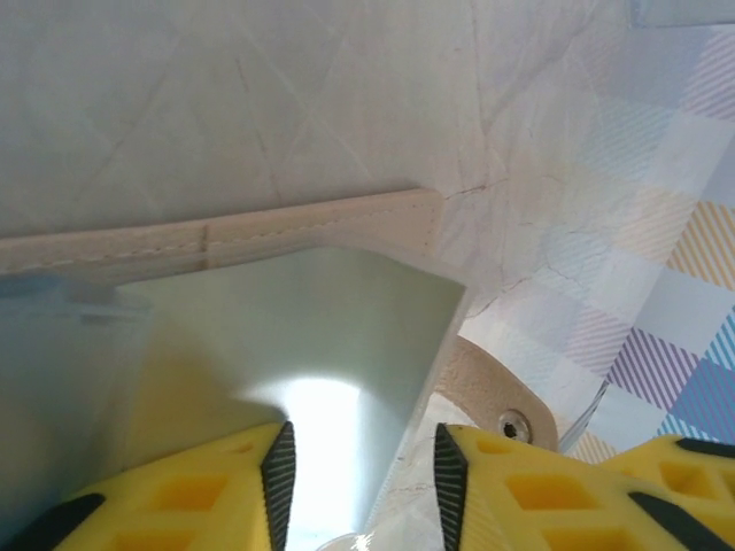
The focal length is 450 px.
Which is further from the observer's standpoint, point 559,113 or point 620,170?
point 620,170

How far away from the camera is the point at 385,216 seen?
94 mm

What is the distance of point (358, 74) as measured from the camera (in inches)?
2.89

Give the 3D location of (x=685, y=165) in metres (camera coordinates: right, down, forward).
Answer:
(0.236, -0.081, 0.324)

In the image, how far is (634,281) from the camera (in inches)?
15.30

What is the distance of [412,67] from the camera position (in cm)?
8.2

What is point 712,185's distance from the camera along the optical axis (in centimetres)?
51.5

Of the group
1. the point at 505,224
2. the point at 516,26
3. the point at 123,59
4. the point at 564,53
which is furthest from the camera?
the point at 505,224

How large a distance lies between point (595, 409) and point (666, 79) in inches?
21.85

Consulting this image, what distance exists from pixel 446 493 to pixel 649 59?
17.9 centimetres

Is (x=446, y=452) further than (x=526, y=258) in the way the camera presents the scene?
No

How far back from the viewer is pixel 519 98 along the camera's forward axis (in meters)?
0.114

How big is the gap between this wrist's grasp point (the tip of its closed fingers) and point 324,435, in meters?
0.013

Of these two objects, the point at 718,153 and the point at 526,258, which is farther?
the point at 718,153

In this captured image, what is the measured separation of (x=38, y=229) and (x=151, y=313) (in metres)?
0.017

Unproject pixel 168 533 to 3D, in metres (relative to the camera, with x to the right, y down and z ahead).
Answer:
(-0.024, 0.032, 0.056)

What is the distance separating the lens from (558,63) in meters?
0.121

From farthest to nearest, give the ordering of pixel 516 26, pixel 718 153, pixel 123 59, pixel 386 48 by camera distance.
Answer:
pixel 718 153
pixel 516 26
pixel 386 48
pixel 123 59

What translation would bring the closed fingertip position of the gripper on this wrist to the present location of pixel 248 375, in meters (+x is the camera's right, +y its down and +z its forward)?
(-0.021, -0.018, -0.013)

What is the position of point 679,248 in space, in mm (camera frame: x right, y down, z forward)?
(389, -35, 545)

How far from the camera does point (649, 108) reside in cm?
20.0

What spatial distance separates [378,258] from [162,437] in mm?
53

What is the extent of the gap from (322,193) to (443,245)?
4.9cm

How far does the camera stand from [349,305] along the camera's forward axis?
0.094 meters

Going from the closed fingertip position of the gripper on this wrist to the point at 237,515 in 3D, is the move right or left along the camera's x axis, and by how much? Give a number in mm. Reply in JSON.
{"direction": "left", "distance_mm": 17}

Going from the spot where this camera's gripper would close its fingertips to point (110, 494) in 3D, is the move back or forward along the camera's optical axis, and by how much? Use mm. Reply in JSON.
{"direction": "back", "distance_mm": 30}
